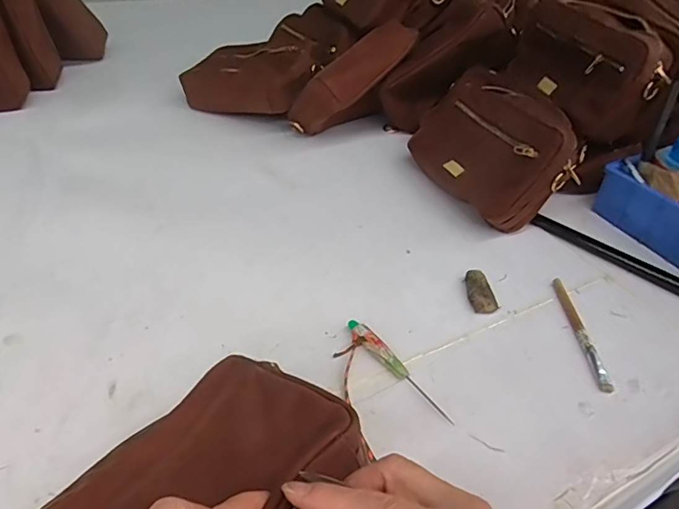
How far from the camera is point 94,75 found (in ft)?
2.70

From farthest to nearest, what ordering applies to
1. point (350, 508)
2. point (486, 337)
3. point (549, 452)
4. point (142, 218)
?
point (142, 218)
point (486, 337)
point (549, 452)
point (350, 508)

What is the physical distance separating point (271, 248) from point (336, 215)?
9.9cm

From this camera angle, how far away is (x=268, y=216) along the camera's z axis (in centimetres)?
57.7

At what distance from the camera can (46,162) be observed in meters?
0.62

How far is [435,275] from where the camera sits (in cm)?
50.5

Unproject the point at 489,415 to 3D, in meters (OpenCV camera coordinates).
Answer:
(0.115, 0.124, 0.382)

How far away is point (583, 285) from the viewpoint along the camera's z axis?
50.6cm

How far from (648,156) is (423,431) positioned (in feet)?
1.48

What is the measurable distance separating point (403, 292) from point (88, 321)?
28.5cm

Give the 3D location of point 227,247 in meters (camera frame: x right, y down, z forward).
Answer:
(-0.118, -0.007, 0.520)

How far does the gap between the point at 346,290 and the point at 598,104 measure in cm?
38.4

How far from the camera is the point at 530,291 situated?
0.49m

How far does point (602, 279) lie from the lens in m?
0.51

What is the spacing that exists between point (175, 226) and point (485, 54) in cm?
46.6

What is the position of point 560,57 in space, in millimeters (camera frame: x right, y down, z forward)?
(273, -244, 612)

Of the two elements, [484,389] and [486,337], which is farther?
[486,337]

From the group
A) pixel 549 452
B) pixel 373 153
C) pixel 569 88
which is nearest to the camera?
pixel 549 452

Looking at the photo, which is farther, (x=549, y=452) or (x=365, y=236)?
(x=365, y=236)

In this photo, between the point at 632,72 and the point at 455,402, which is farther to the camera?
the point at 632,72

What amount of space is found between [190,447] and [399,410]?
161mm

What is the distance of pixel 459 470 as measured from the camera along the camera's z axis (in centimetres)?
34.6

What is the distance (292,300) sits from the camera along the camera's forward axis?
0.47m
